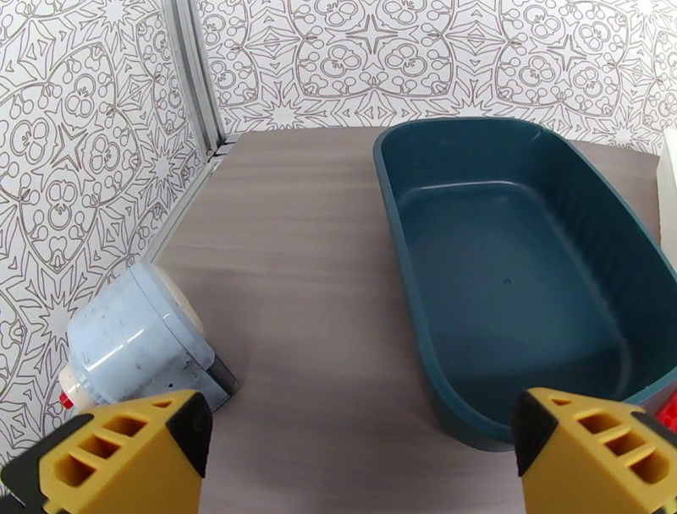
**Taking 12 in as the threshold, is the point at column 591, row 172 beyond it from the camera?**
Nope.

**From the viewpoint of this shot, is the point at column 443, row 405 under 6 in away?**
Yep.

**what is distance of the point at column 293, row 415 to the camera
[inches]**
7.0 in.

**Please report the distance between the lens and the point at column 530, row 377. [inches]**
7.0 in.

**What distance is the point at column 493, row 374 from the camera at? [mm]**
183 mm.

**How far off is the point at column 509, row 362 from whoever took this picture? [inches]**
7.4 in.

